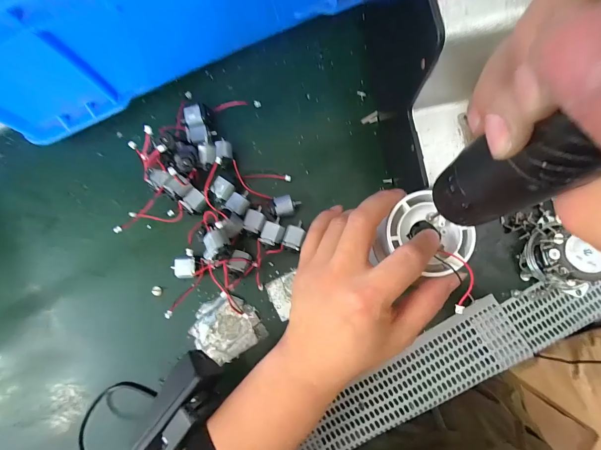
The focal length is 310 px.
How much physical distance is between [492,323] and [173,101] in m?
0.358

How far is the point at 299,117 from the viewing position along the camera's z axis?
30.3 cm

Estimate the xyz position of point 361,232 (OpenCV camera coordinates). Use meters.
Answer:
(0.036, 0.004, 0.184)

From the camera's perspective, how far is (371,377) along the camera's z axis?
0.853 ft

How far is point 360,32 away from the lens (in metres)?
0.280

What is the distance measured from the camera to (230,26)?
293 mm

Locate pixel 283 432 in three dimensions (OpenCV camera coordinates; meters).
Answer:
(-0.010, 0.126, 0.188)

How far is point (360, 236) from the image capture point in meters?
0.184

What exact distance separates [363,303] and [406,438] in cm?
18.6

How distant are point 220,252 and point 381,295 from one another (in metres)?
0.133

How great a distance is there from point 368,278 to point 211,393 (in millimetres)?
147

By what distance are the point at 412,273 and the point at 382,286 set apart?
0.017m

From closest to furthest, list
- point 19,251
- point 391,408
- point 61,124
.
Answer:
1. point 391,408
2. point 61,124
3. point 19,251

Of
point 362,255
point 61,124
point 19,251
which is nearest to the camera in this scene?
point 362,255

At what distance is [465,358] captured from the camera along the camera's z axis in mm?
255

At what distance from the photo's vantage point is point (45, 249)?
0.304 m

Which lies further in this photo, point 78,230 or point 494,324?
point 78,230

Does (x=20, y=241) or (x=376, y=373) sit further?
(x=20, y=241)

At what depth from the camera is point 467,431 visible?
0.272m

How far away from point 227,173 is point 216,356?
163 mm

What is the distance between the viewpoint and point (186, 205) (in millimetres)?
280

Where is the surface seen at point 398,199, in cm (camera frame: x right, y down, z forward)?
(6.3, -1.6, 19.8)

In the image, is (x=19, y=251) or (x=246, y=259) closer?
(x=246, y=259)
